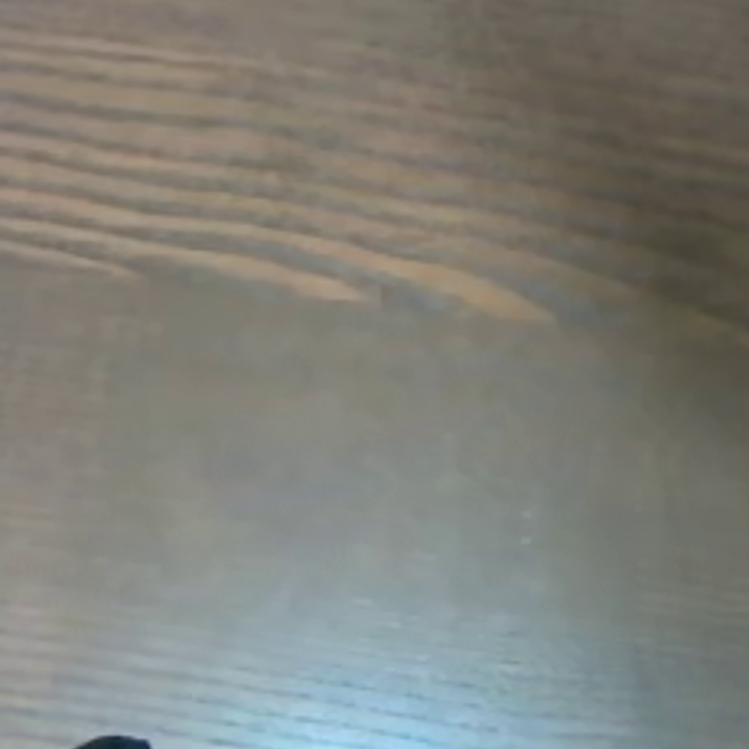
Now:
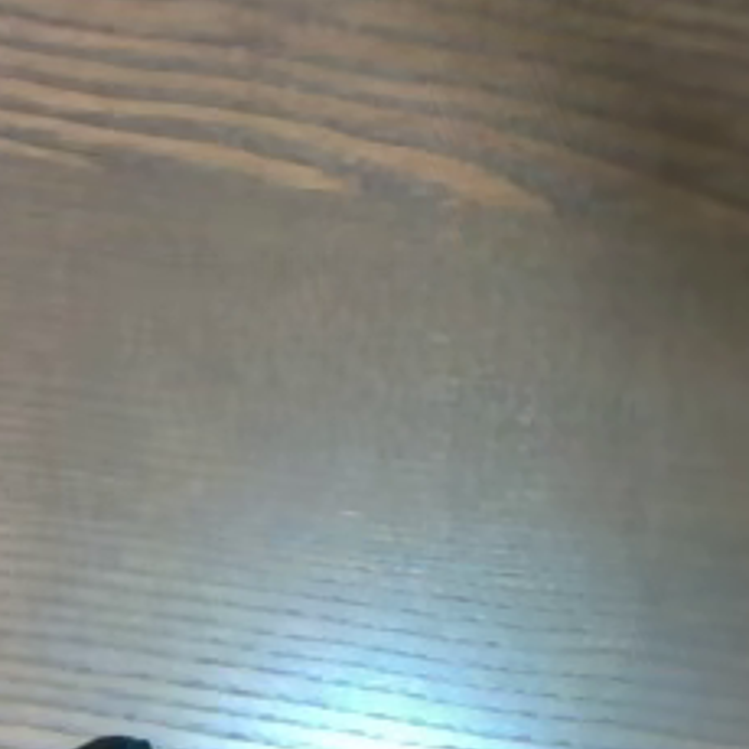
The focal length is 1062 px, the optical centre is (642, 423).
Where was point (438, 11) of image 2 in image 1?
[456, 141]
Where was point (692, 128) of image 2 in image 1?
[686, 248]
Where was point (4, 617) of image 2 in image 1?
[28, 696]
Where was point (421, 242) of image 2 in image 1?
[435, 349]
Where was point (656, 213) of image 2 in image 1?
[652, 324]
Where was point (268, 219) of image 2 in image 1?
[294, 326]
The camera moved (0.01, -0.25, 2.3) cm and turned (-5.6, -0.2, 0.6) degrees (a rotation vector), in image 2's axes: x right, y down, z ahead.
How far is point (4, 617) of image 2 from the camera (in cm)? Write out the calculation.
Same point in image 1: (28, 696)
Lens distortion: too large to triangulate
Depth: about 31.2 cm
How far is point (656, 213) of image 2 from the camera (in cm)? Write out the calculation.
Same point in image 1: (652, 324)
Lens distortion: small
Without the rotation = (652, 324) rotated by (5.6, 0.2, -0.6) degrees = (654, 218)
Parallax in y = 218 - 213 = 5 px, too small to triangulate
Depth: about 32.9 cm
